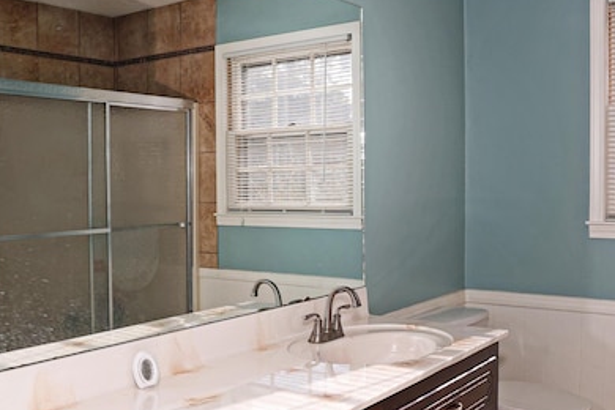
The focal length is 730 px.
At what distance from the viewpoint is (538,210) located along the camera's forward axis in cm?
352

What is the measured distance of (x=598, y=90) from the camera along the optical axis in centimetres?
333

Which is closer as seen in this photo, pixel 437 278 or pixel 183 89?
pixel 183 89

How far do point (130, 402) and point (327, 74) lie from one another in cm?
144

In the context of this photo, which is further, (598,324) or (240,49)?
(598,324)

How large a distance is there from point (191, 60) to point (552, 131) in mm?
2019

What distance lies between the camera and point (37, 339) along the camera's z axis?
5.58ft

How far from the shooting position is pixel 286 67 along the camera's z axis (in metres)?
2.52

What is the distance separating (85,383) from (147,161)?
0.60 meters

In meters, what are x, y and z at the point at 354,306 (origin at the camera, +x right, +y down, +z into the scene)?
(0.17, 0.38, 2.70)

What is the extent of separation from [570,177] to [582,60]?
54cm

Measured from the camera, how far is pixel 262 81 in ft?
7.94

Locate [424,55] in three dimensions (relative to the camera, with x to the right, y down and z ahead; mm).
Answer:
(541, -686, 3348)

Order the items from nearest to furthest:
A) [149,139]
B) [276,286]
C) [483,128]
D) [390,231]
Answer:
[149,139] → [276,286] → [390,231] → [483,128]

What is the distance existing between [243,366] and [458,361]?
69cm

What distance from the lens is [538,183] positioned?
352cm

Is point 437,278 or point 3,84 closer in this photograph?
point 3,84

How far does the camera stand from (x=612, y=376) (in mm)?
3349

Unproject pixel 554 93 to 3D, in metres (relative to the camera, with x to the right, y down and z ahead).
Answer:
(1.18, -0.53, 3.46)

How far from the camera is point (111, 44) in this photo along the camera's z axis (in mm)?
1885

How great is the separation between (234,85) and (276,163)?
32 centimetres

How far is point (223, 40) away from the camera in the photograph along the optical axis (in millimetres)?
2247

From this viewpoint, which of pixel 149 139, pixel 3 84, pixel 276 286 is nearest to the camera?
pixel 3 84
